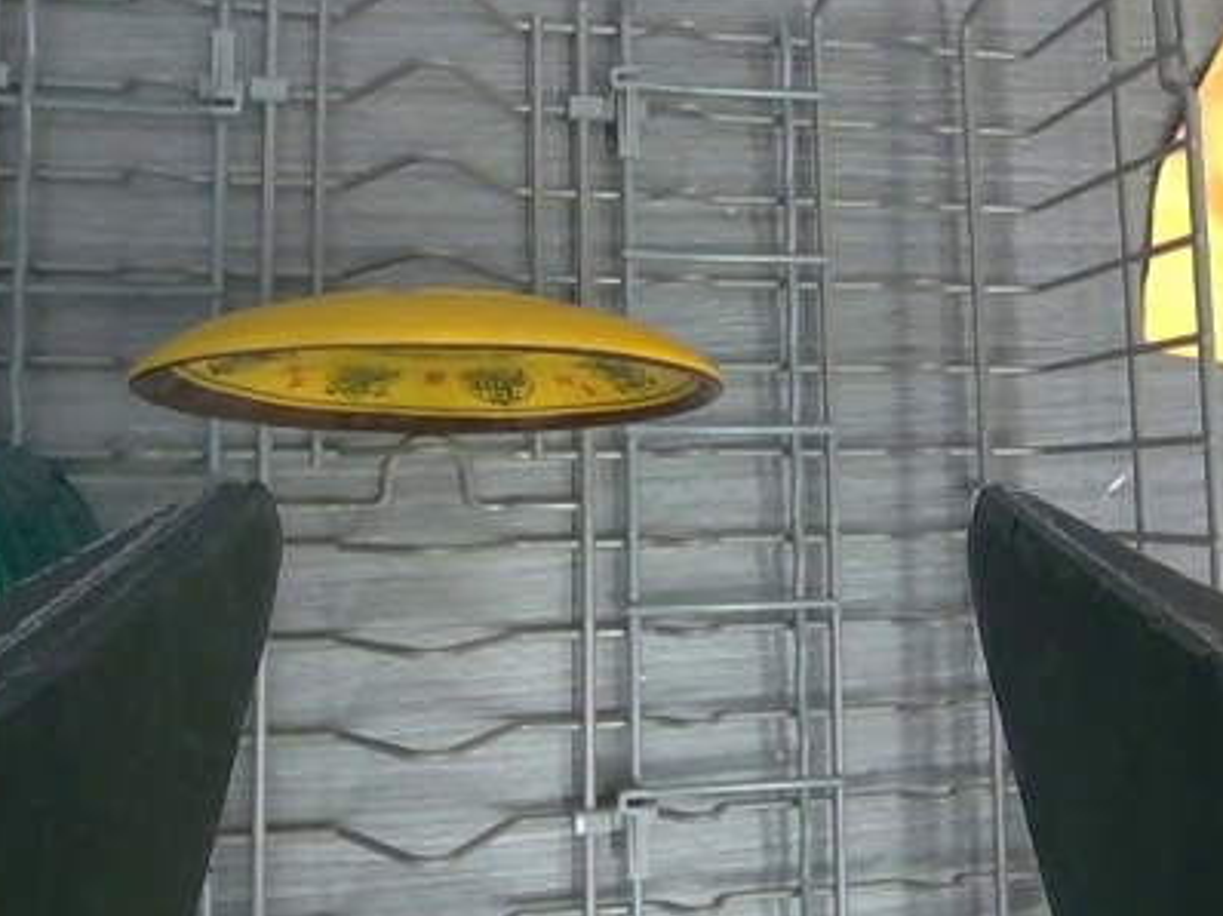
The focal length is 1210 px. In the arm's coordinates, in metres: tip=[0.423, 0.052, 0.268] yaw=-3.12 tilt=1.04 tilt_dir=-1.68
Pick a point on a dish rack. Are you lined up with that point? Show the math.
Dish rack: pixel (763, 35)
Spot straight below the gripper: (469, 530)
Offset right in the image ≈ 0.101 m
Offset up in the image ≈ 0.174 m
Image right, in the arm's axes = (cos(yaw), sin(yaw)) = (cos(-3.12), sin(-3.12)) = (-1.000, -0.022)
Image up, in the arm's axes = (-sin(yaw), cos(yaw)) = (0.022, -1.000)
Move = offset right · image right + offset up · image up = 0.101 · (-1.000, -0.022) + 0.174 · (0.022, -1.000) = (-0.097, -0.176) m
Target = tip + move = (0.423, 0.052) + (-0.097, -0.176) = (0.326, -0.124) m
Distance to move = √((-0.097)² + (-0.176)²) = 0.201 m
Lined up (within 0.02 m)? 0.201 ≥ 0.02, so no
